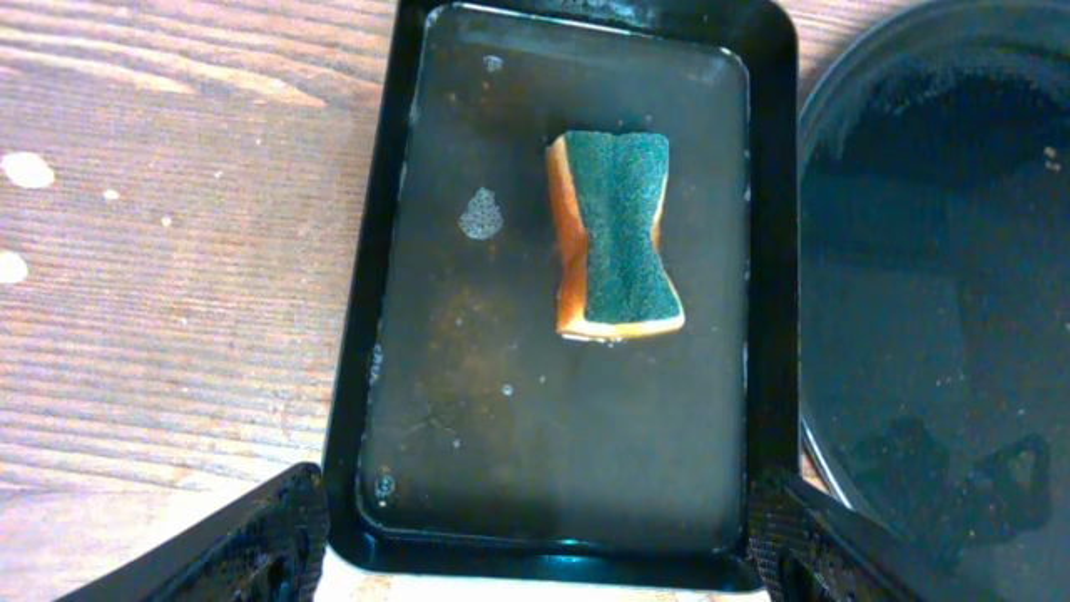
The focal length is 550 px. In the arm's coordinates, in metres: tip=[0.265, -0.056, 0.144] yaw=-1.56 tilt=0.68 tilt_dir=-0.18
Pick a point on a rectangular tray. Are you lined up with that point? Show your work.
Rectangular tray: at (377, 335)
Going straight down, the gripper lands at: (486, 448)
Error right in the picture ≈ -0.049 m
Error up in the picture ≈ 0.048 m
Picture right, in the arm's axes = (cos(yaw), sin(yaw)) = (cos(-1.56), sin(-1.56)) = (0.011, -1.000)
Picture up, in the arm's axes = (-sin(yaw), cos(yaw)) = (1.000, 0.011)
Move = error right × picture right + error up × picture up = -0.049 × (0.011, -1.000) + 0.048 × (1.000, 0.011) = (0.047, 0.050) m
Target = tip + move = (0.265, -0.056) + (0.047, 0.050) = (0.312, -0.006) m
Length of the move = √(0.047² + 0.050²) = 0.069 m
Lined up (within 0.02 m)? 0.069 ≥ 0.02, so no
